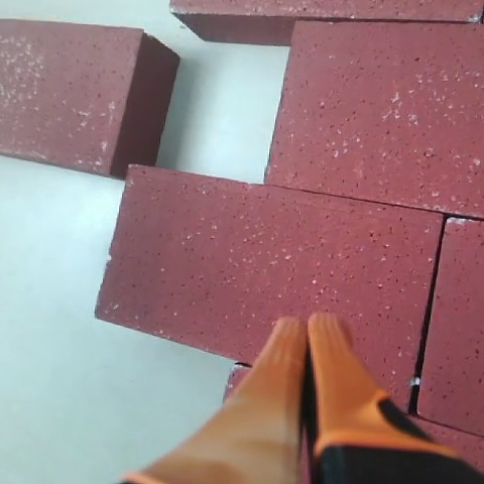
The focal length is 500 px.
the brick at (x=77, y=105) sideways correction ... left: 19 centimeters
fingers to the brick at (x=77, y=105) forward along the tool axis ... 32 centimeters
